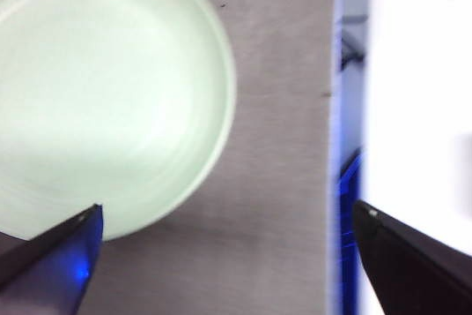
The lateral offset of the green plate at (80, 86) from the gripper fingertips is 0.092 m left.
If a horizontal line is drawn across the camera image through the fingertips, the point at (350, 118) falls above it.
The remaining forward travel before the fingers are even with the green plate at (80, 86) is 0.129 m.
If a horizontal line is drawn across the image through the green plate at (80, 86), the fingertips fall below it.
